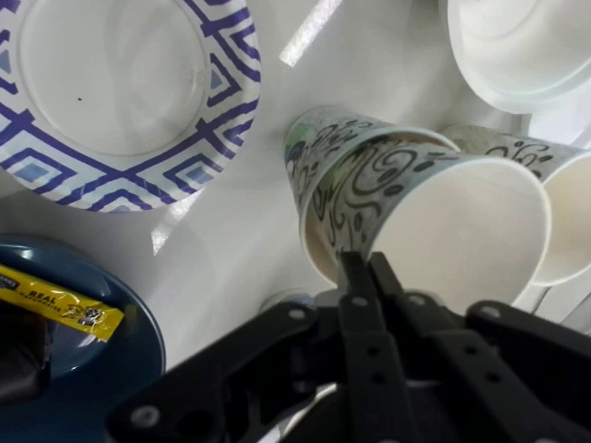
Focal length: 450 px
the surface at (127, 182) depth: 26.4cm
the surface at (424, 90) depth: 32.5cm
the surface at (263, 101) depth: 28.9cm
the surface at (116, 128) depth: 26.5cm
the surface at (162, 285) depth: 32.8cm
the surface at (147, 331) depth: 28.0cm
